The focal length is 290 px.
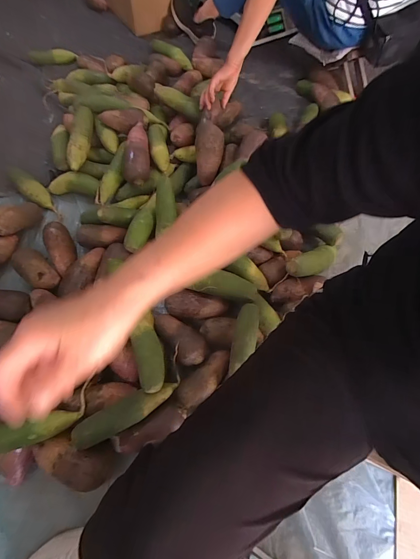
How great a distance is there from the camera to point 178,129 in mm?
850

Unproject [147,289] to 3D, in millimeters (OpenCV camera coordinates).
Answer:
(-52, 9, 238)

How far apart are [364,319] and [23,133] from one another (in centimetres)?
111.8

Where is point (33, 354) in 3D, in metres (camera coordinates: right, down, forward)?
(-0.135, 0.057, 0.221)

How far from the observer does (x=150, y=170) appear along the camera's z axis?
82.6 centimetres

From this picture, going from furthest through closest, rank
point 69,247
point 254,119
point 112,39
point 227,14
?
point 112,39, point 227,14, point 254,119, point 69,247

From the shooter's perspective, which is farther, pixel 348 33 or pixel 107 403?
pixel 348 33

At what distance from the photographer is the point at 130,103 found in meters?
0.90

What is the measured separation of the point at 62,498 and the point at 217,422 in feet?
1.46

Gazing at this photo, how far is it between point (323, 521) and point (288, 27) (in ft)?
5.75

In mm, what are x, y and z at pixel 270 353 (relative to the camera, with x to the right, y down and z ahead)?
(77, 95, 375)

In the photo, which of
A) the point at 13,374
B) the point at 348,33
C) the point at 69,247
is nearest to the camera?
the point at 13,374

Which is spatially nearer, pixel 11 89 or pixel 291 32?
pixel 11 89

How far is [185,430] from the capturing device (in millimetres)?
317

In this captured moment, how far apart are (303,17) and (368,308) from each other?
100.3 cm

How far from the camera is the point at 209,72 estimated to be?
1112 millimetres

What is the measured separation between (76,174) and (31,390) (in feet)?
2.57

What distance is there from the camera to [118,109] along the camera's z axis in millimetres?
867

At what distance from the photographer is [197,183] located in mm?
844

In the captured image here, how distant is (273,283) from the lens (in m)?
0.72

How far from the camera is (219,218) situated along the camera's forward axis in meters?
0.26

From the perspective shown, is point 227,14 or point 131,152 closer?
point 131,152

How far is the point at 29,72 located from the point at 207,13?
2.463ft
